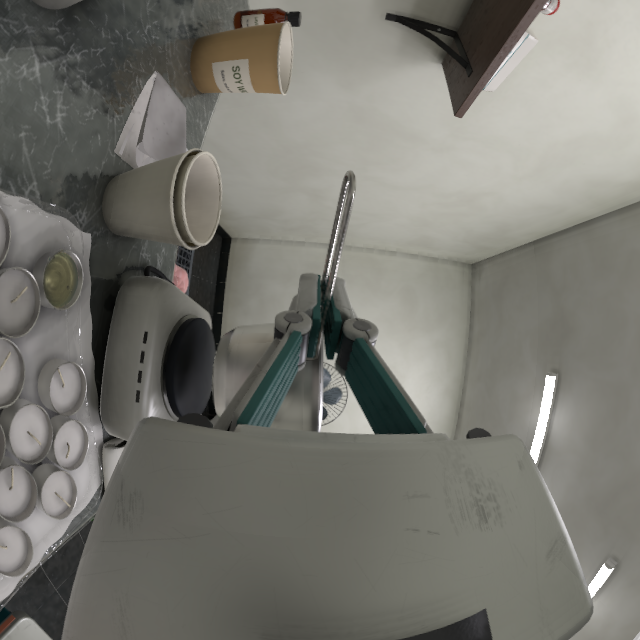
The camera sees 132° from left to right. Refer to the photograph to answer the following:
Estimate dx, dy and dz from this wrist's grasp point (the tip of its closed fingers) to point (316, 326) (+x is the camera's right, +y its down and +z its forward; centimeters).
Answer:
(-0.2, 1.4, -4.0)

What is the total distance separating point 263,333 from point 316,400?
6.1cm

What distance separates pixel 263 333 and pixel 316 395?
0.192 feet

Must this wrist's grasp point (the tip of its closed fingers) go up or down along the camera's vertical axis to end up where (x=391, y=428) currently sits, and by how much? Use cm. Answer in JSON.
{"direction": "down", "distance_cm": 5.0}

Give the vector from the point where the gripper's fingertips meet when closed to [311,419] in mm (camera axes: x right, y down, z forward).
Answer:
(-6, 77, 3)

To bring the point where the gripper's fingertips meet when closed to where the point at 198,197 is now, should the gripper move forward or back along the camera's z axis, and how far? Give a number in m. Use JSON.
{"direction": "forward", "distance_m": 0.040}

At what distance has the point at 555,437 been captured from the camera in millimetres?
1235

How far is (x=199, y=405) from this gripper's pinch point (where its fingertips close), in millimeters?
166

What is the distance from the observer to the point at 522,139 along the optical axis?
70.9cm

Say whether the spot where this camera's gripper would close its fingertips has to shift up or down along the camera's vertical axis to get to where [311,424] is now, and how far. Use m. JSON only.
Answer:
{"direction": "down", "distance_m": 0.081}

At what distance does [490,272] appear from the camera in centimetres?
226.9

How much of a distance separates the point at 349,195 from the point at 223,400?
0.488 feet

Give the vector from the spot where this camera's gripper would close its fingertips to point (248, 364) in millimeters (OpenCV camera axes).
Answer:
(-48, 41, 6)

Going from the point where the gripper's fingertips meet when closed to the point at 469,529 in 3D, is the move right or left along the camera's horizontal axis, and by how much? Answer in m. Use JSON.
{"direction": "right", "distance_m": 0.027}

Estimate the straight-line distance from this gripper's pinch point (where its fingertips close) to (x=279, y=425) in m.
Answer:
0.088

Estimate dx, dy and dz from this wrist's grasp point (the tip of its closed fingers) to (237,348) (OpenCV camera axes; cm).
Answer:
(-5.7, 3.1, 1.2)

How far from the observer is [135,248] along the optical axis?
0.215 m

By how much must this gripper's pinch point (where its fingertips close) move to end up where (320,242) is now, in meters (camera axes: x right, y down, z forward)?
(0.004, -0.726, 2.402)

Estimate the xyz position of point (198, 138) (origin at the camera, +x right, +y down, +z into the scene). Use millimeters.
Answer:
(-160, -239, 288)

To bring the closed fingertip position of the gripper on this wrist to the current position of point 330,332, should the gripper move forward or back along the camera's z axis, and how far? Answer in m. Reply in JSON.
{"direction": "back", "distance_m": 0.037}
